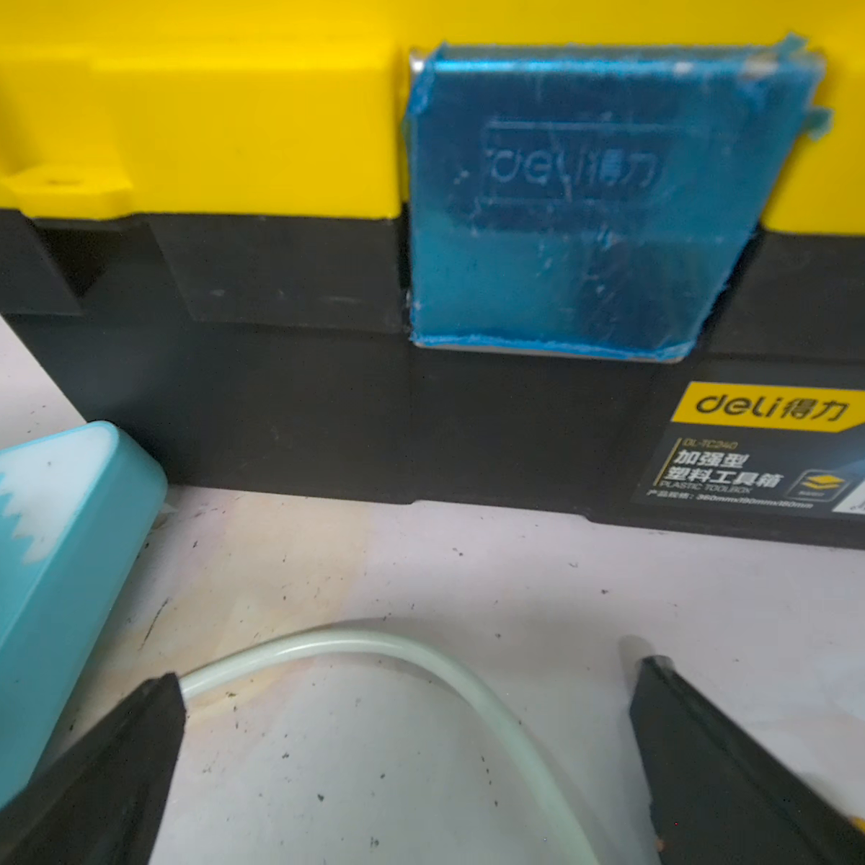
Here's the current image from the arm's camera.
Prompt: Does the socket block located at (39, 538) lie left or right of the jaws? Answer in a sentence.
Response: Relative to my fingers, the socket block located at (39, 538) is on my left.

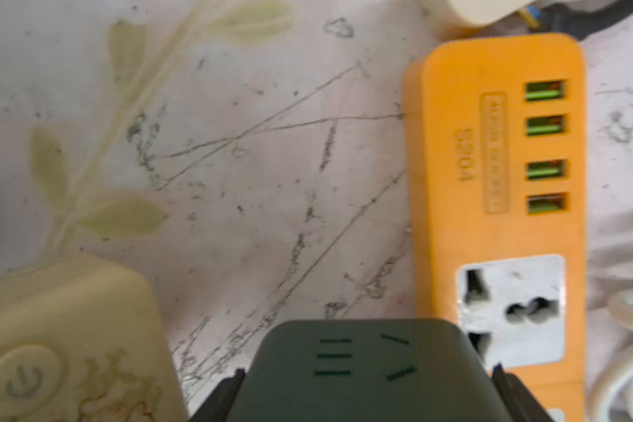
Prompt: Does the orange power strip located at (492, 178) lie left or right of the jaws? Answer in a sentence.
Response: Relative to my fingers, the orange power strip located at (492, 178) is on my right.

